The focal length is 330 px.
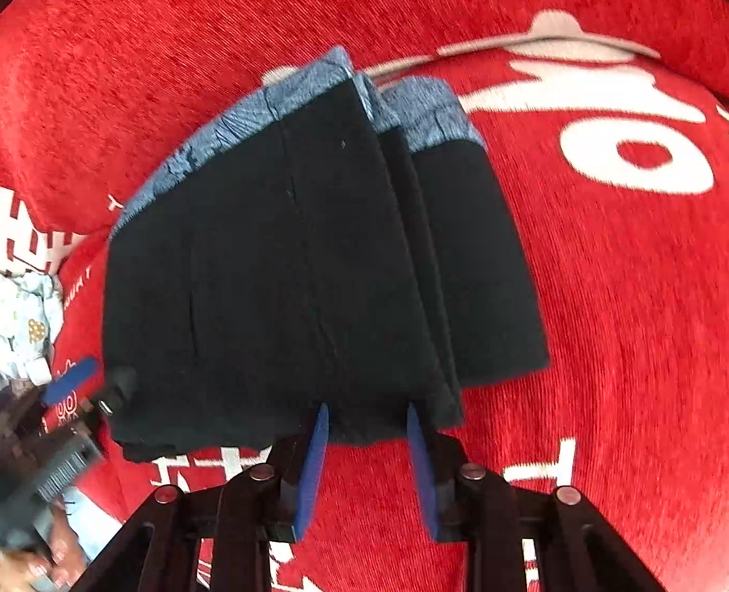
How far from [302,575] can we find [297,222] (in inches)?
9.27

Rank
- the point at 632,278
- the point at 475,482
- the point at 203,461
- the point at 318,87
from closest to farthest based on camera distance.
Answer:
the point at 475,482 → the point at 632,278 → the point at 318,87 → the point at 203,461

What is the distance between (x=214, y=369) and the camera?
0.162 meters

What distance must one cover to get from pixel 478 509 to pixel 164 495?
78 millimetres

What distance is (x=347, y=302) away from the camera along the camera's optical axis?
0.140 metres

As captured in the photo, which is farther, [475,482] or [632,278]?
[632,278]

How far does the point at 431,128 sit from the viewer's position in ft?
0.485

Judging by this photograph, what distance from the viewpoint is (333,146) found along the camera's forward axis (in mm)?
151

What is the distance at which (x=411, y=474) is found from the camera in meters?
0.149

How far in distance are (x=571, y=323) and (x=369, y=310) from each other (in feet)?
0.321

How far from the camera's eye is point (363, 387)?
0.437 feet

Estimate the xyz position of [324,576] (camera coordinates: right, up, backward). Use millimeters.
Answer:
(-28, -190, -159)

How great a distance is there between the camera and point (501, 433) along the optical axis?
0.135 meters

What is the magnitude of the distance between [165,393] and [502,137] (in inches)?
10.27

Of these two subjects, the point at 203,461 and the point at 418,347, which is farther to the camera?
the point at 203,461

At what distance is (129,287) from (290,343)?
0.158m

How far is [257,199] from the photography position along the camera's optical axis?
0.164 meters

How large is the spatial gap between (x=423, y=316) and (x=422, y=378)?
25 mm

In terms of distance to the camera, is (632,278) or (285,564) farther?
(285,564)

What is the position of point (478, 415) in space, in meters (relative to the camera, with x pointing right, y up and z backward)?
(0.055, -0.056, -0.142)

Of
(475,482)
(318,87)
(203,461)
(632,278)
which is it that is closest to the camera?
(475,482)

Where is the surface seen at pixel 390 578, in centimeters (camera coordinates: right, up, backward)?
(1.5, -17.0, -14.2)

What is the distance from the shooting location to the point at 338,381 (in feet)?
0.450
